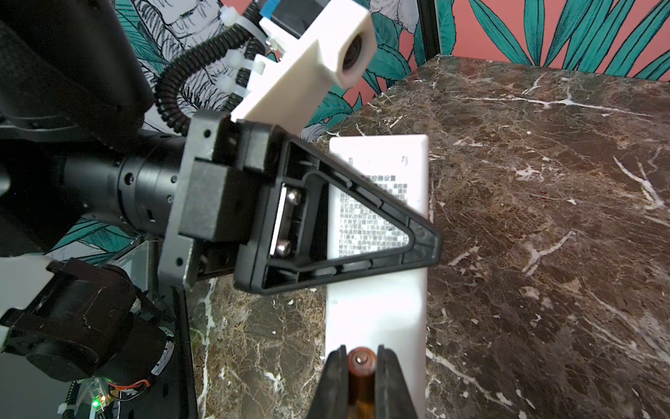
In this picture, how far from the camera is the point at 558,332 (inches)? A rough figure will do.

Close to 9 inches.

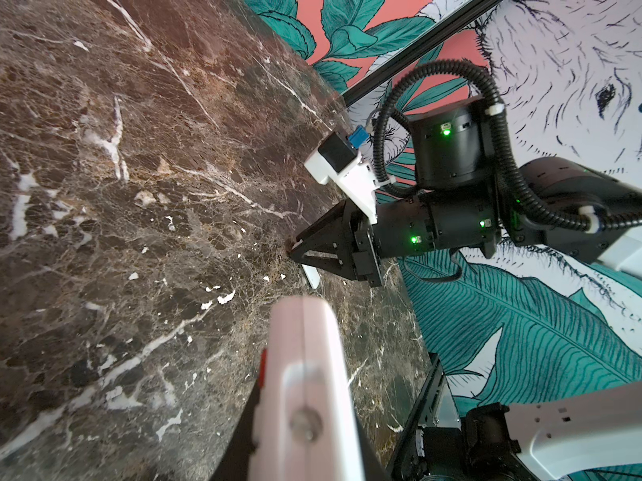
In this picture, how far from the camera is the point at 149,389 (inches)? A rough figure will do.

Close to 7 inches.

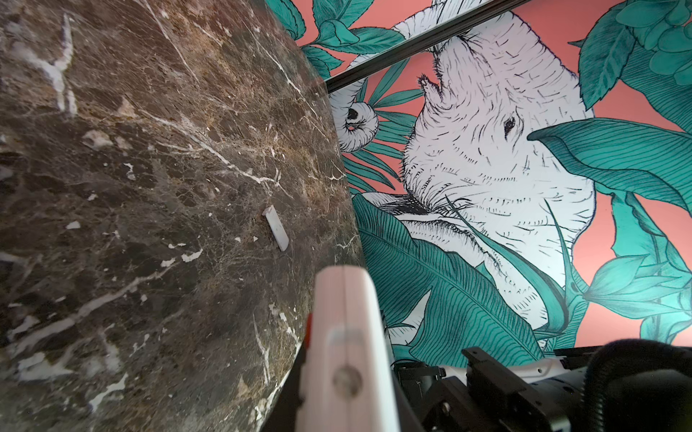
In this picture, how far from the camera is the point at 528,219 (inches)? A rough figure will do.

Close to 25 inches.

